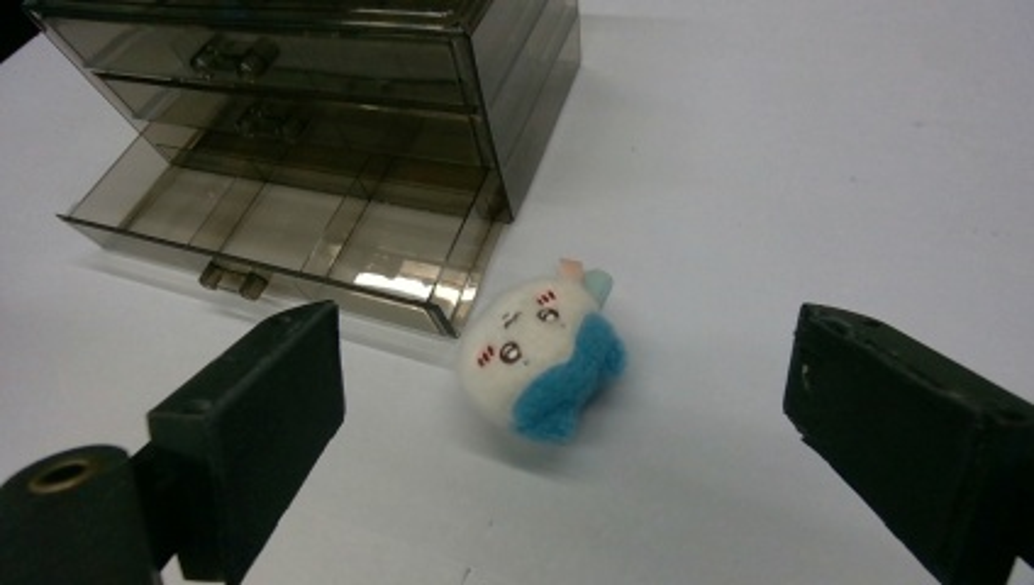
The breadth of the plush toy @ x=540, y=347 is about 5.1 cm.
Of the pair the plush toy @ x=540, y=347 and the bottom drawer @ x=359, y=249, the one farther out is the bottom drawer.
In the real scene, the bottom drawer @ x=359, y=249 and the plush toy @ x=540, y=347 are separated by 12.7 cm, point to point.
